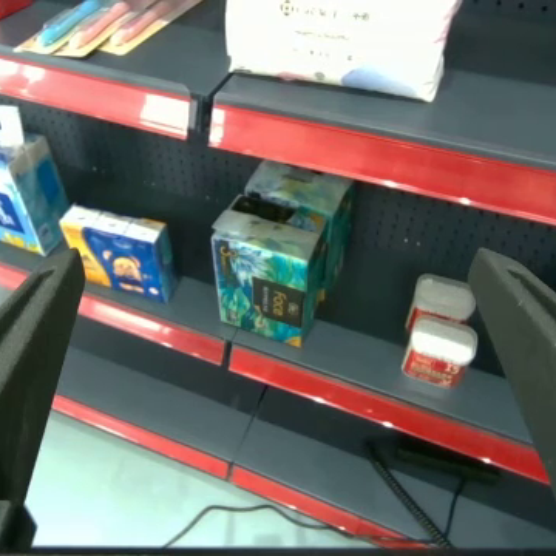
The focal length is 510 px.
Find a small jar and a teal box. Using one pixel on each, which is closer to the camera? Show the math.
Small jar: at (439, 355), depth ≈ 65.8 cm
Teal box: at (6, 175), depth ≈ 73.2 cm
Compare the depths: 65.8 < 73.2
Closer: small jar
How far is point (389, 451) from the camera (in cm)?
99.1
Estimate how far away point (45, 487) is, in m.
1.07
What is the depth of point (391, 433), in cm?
101.3
